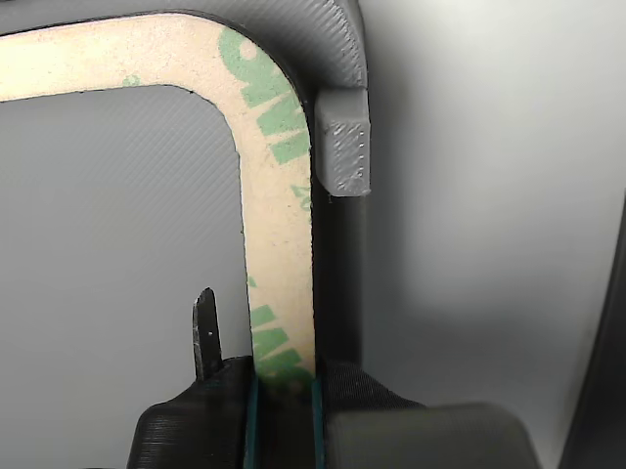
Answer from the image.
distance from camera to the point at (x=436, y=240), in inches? 7.4 in
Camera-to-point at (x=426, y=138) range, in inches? 6.8 in
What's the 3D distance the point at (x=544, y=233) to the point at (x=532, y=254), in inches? 0.3 in
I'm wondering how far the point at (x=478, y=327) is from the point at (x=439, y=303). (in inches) 0.6 in
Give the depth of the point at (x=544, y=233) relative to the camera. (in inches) 7.3 in
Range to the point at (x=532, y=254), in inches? 7.4 in
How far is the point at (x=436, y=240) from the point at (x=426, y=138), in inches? 1.2 in
